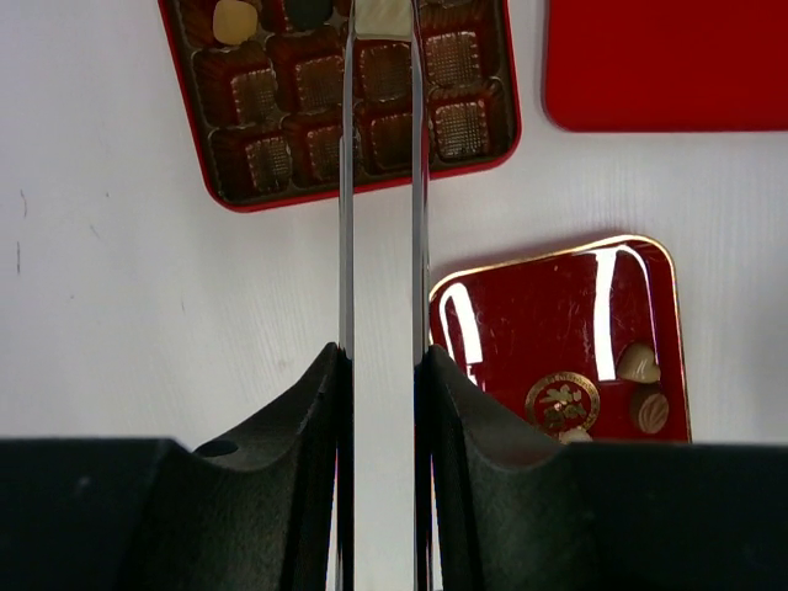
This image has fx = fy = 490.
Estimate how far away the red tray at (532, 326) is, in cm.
37.1
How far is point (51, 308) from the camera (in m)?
0.36
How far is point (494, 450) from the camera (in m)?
0.07
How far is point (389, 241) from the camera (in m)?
0.34
